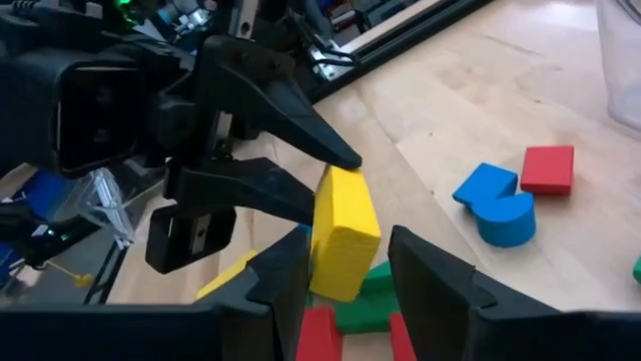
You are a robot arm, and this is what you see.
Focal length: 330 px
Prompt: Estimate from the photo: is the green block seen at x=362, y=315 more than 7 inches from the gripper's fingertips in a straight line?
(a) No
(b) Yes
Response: a

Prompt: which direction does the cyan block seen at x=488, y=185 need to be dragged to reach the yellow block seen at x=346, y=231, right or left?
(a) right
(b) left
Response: b

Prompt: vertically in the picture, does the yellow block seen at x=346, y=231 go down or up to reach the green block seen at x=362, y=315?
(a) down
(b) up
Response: a

